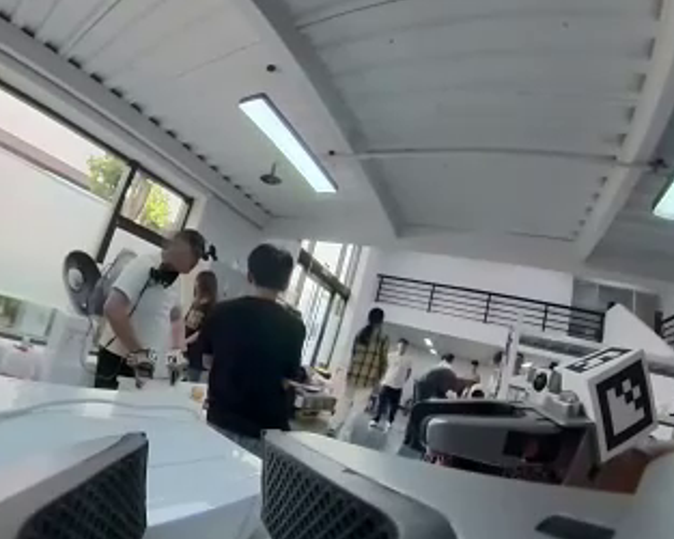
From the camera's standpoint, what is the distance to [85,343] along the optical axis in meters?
2.14

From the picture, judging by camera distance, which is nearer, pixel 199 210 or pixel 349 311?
pixel 199 210

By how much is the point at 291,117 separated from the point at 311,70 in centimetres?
71.4

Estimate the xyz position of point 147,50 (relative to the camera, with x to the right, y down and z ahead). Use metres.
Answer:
(-1.252, -1.668, 1.851)

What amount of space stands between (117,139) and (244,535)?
11.411 feet

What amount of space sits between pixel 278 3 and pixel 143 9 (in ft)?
2.97

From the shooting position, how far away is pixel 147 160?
119.10 inches

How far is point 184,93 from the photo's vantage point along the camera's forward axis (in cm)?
234.9

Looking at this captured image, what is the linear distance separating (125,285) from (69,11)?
207.8cm

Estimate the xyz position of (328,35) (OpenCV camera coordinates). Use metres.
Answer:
(0.042, -1.362, 1.745)

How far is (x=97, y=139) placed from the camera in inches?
101.33

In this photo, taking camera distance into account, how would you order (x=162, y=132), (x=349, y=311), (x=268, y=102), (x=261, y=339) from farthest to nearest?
(x=349, y=311) > (x=162, y=132) > (x=268, y=102) > (x=261, y=339)

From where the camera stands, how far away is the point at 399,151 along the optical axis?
8.586 feet

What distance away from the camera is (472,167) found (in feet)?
9.15

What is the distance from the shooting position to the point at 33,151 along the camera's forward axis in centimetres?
199.0

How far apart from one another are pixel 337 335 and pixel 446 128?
415.0 centimetres

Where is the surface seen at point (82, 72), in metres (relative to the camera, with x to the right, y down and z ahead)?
(-2.062, -1.827, 2.000)

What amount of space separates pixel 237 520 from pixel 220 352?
3.257ft

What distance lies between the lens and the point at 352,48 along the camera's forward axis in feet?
5.99

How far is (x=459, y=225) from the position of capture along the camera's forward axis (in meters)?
3.86

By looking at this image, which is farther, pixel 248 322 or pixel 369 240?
pixel 369 240

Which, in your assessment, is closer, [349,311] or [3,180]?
[3,180]

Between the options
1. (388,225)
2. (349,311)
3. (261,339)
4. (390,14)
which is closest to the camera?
(261,339)
